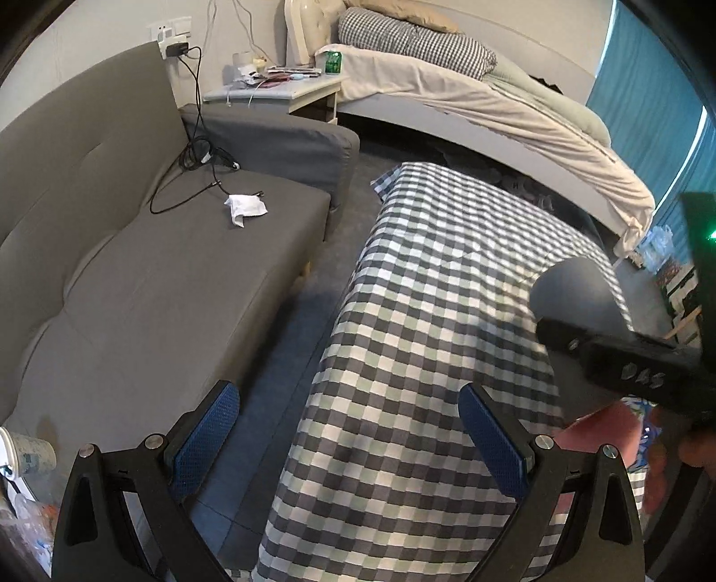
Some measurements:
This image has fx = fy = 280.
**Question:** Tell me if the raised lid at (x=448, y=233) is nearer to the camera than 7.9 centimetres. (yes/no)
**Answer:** raised lid not visible

**Question:** Which object, the spot at (x=228, y=174) or the cup at (x=577, y=291), has more distance to the camera?
**Answer:** the spot at (x=228, y=174)

**Question:** Point to the gray fabric sofa.
**Answer:** (x=157, y=269)

